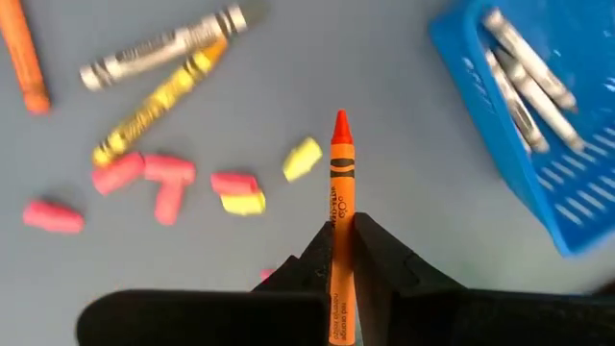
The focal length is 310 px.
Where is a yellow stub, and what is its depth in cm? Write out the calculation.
Position in the image: (242, 205)
Opposite edges: (223, 206), (265, 202)
Size in pixels = sqrt((265 - 223)**2 + (206 - 202)**2) = 42 px
True size ~ 2.6 cm
Distance = focal length * true size / size in pixels = 310 * 2.6 / 42 = 19.2 cm
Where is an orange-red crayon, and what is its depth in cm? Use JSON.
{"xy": [26, 63], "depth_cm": 14.0}
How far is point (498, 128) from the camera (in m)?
0.149
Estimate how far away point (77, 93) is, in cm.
15.4
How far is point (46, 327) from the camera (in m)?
0.220
